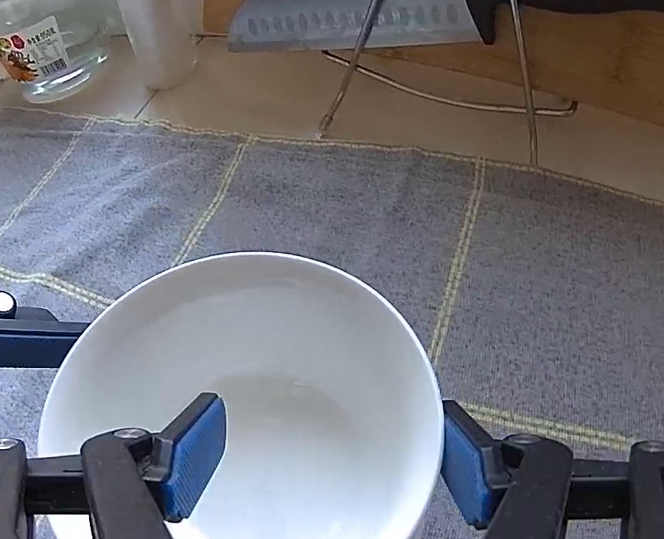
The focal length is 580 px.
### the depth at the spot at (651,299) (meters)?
approx. 0.285m

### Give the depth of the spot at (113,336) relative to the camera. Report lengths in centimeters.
approx. 15.1cm

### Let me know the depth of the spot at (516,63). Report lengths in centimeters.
approx. 31.4cm

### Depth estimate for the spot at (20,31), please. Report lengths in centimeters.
approx. 39.9cm

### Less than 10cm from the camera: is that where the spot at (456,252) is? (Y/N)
N

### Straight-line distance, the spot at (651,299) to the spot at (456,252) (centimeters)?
approx. 11.3cm

